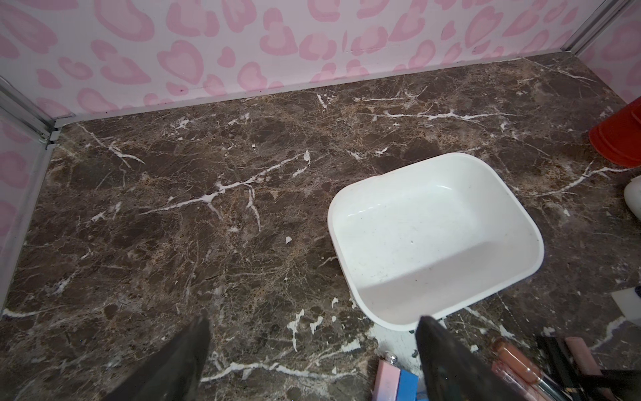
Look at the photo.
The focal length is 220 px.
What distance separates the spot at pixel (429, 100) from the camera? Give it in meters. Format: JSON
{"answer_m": 0.454}
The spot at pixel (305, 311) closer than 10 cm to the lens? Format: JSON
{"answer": false}
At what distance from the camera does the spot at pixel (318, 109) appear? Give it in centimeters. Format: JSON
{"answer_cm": 43.9}
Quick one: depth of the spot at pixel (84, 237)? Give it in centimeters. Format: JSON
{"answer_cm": 32.3}
